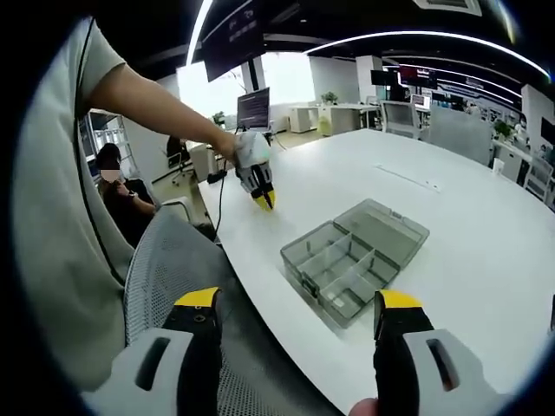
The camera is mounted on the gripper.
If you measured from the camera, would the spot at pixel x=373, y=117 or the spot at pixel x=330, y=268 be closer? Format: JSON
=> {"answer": "spot at pixel x=330, y=268"}
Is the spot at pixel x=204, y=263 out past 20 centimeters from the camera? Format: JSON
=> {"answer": true}
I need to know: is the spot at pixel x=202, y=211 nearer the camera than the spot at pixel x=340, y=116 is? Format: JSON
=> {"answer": true}
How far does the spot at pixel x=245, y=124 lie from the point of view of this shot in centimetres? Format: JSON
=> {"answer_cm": 100.8}
